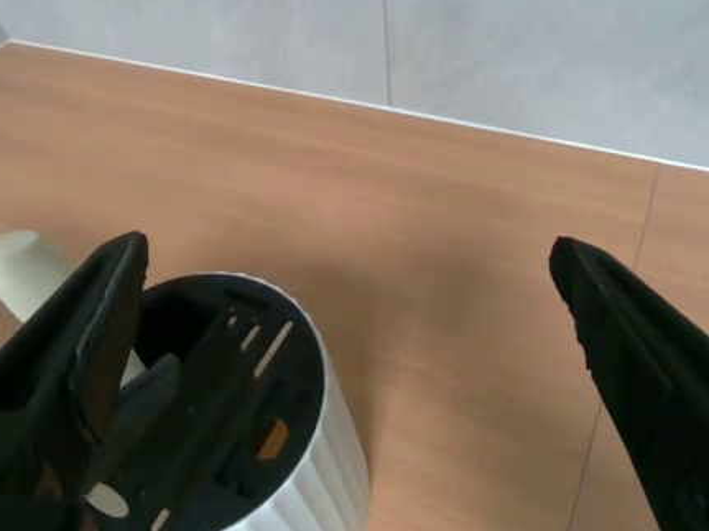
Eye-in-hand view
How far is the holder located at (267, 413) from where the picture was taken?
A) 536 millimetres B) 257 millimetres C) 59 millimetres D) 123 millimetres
B
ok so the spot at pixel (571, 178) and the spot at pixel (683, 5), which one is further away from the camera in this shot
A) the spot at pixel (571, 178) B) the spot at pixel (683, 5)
A
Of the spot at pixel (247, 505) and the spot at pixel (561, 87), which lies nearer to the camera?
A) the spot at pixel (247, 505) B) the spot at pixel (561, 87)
A
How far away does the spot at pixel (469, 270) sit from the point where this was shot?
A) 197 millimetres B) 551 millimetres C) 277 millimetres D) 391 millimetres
B
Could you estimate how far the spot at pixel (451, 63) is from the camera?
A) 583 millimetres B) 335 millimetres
A
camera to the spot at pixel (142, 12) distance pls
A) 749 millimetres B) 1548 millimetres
A
